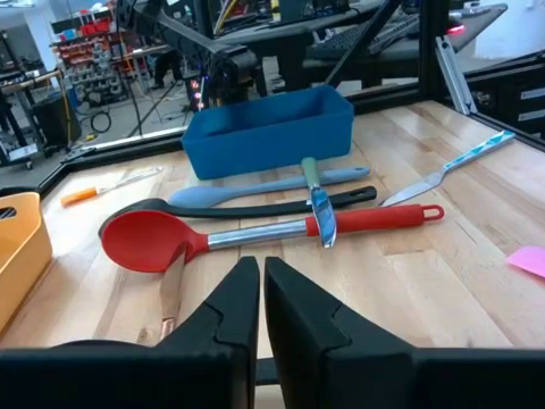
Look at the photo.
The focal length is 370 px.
With the gripper held fixed, is a leftward move what the red spoon @ <147, 236> needs to line up with it?
A. No
B. Yes
-> A
Say the robot moves its gripper 0.12m forward in the direction it's pointing. Would the fingertips end up short of where they'd be level with the red spoon @ <147, 236>?
A. No
B. Yes
-> B
